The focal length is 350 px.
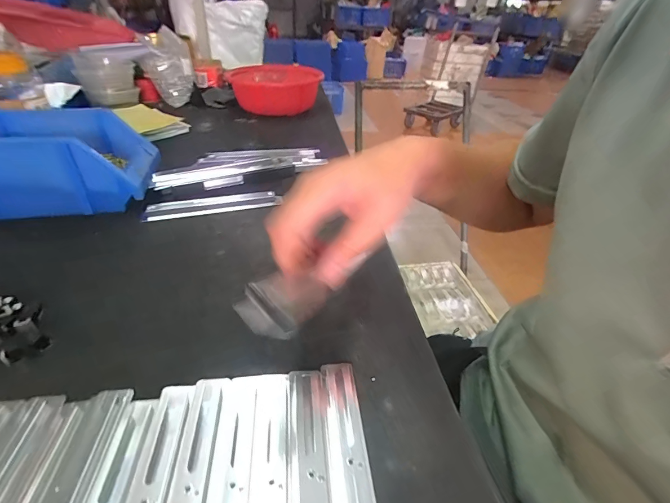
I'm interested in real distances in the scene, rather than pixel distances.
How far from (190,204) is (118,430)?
1.087 feet

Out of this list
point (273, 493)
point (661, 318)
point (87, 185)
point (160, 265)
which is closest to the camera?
point (661, 318)

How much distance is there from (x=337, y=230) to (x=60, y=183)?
433 mm

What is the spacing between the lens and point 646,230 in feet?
0.64

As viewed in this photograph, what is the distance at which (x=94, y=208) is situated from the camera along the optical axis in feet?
1.65

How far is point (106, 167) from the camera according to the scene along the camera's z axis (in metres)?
0.46

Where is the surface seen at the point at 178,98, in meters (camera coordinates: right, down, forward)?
(-0.428, -0.418, 0.951)

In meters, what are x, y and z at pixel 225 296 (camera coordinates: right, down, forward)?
(-0.122, 0.050, 0.387)

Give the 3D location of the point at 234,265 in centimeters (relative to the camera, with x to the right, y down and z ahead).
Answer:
(-12.4, 1.7, 43.1)

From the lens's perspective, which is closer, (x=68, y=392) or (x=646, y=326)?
(x=646, y=326)

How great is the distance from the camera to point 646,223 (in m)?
0.20

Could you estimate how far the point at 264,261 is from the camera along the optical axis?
0.43 metres

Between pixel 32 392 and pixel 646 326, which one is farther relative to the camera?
pixel 32 392

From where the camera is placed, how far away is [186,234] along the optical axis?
18.99 inches

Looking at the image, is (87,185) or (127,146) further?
(127,146)

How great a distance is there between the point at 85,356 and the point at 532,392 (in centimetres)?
41.0

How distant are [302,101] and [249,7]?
0.73m

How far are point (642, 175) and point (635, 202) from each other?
1.6cm

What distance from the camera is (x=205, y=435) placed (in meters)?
0.25

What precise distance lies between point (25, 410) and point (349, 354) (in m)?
0.26

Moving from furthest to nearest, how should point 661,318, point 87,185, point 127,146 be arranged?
point 127,146 > point 87,185 > point 661,318

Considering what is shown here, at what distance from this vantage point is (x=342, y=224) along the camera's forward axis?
0.879 ft

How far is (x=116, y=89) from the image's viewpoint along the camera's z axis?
82.4cm
